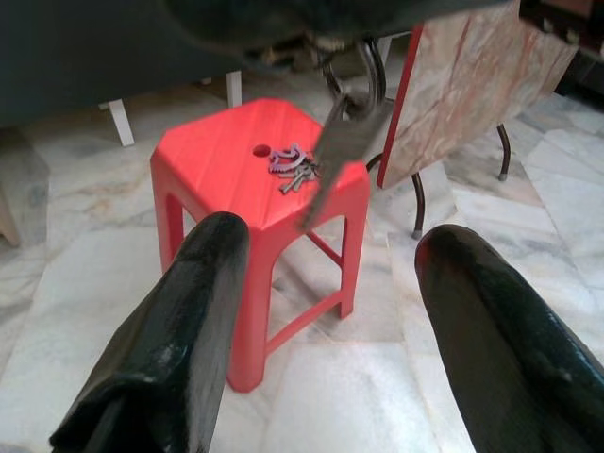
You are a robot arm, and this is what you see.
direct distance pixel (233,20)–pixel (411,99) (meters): 0.727
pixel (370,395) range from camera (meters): 0.824
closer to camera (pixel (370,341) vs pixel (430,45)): pixel (430,45)
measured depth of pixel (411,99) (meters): 0.744
